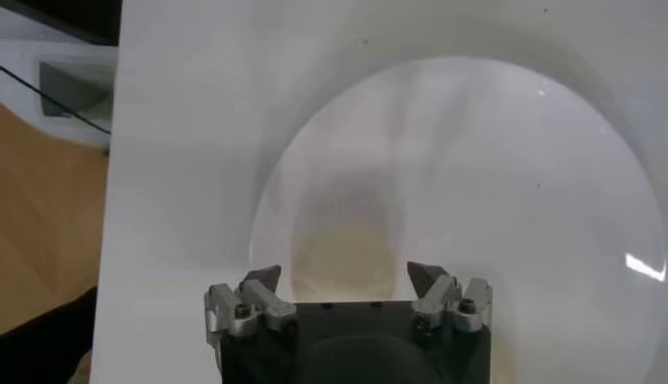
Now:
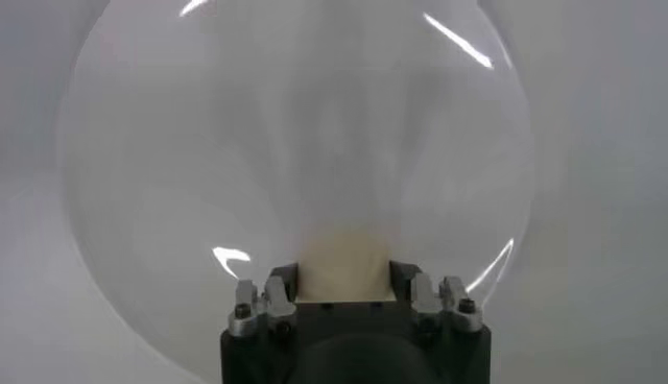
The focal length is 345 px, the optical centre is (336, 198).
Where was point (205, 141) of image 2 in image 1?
[360, 233]
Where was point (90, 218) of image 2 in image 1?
hidden
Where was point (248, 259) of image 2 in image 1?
hidden
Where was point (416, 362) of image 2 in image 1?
on the gripper
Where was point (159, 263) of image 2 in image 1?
hidden
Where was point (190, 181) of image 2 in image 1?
[342, 266]
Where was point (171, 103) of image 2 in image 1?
[339, 198]
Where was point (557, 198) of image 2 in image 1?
out of view
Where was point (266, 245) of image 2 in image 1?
hidden
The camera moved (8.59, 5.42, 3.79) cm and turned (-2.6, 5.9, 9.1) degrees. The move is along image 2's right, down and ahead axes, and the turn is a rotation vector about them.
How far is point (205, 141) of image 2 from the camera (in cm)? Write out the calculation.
In image 1: (360, 233)
Lens distortion: small
With the camera's turn undone = (360, 233) rotated by (2.6, -5.9, -9.1) degrees = (329, 216)
Disparity in x = 329 - 205 = 124 px
Pixels from centre = 329 - 336 = -7 px
Depth = (focal length * move right - pixels from centre * move ahead) / disparity = (345 * 8.59 - (-7) * 3.79) / 124 = (2963.55 - (-26.53)) / 124 = 2990.08 / 124 = 24.1 cm
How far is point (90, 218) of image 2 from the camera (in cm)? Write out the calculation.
In image 1: hidden, so can't triangulate
Estimated depth ≈ 21.6 cm
